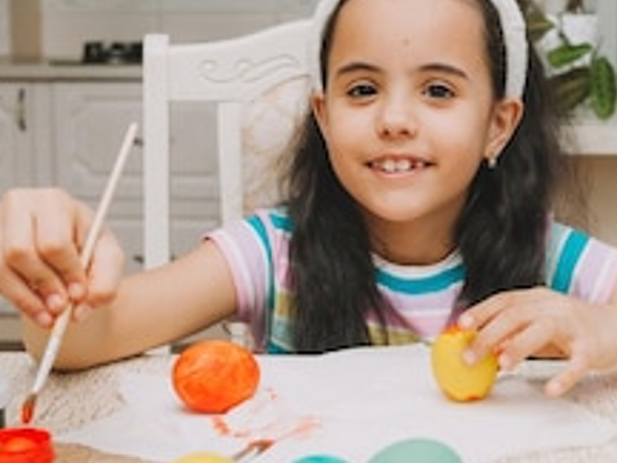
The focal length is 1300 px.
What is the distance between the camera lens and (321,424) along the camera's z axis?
3.10 feet

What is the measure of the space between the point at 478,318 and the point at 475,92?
377 mm

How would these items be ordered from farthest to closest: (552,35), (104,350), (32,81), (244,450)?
(32,81), (552,35), (104,350), (244,450)

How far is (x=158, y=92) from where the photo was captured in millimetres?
1616

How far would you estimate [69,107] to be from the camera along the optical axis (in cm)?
416

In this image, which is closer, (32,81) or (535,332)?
(535,332)

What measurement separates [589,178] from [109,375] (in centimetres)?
149

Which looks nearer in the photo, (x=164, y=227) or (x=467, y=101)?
(x=467, y=101)

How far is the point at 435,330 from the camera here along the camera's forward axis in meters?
1.44

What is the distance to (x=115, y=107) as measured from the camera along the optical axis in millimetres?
4130

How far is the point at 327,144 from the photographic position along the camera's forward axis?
4.73 feet

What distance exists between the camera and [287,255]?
144cm

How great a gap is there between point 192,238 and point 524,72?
2891 mm

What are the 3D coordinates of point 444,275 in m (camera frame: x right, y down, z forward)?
(0.15, 0.05, 1.44)

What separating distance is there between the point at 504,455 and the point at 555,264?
566 mm

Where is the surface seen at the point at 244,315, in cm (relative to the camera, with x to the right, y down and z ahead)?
(-7, 9, 145)

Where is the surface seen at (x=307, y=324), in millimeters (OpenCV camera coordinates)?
(-1, 99, 1405)

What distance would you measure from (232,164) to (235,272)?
25 centimetres

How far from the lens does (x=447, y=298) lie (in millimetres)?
1433

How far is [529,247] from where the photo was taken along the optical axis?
56.1 inches

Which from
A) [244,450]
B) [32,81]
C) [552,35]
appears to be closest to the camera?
[244,450]

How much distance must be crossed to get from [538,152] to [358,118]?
0.31 meters

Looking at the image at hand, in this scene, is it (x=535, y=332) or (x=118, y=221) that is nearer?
(x=535, y=332)
